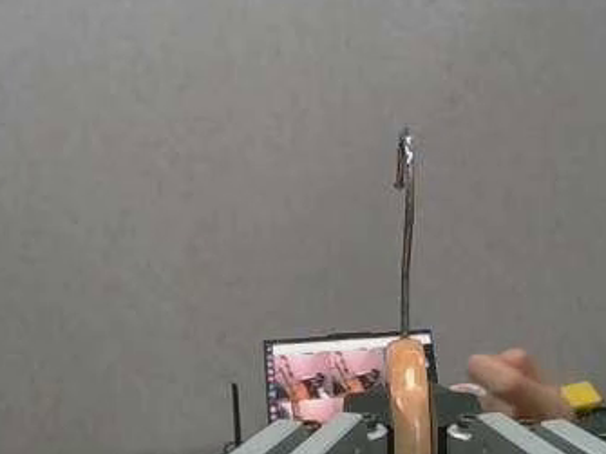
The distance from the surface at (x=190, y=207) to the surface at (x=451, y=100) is two feet.
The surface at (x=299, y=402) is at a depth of four feet.
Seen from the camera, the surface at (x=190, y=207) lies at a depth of five feet.
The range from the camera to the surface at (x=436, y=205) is five feet.
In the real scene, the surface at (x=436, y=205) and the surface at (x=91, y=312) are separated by three feet, point to point.
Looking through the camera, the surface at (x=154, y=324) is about five feet away.
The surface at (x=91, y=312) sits five feet from the camera.
